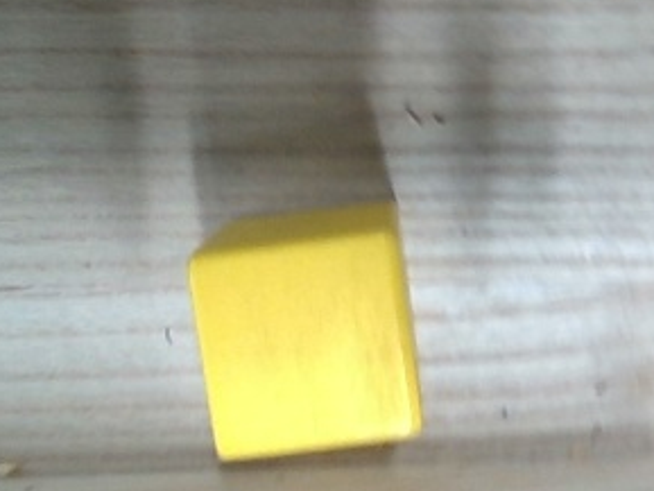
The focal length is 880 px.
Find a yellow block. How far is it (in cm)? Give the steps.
Position in the image: (302, 304)
Opposite edges: (200, 345), (411, 318)
Size in the image = √((411 − 200)² + (345 − 318)²) = 213 px
Actual size ≈ 4.9 cm
Depth = focal length × actual size ÷ size in the image = 880 × 4.9 ÷ 213 = 20.2 cm
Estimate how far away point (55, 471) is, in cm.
25.5
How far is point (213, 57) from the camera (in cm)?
24.1
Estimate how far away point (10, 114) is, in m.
0.241
